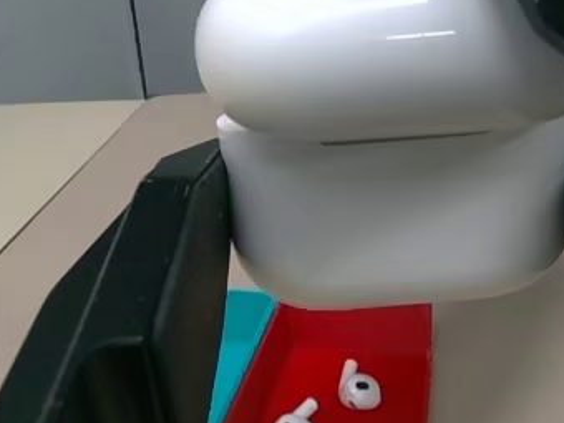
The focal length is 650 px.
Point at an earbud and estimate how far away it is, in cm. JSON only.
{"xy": [360, 392], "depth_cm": 28.7}
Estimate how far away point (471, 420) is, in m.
0.282
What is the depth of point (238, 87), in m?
0.074
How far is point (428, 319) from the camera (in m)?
0.311
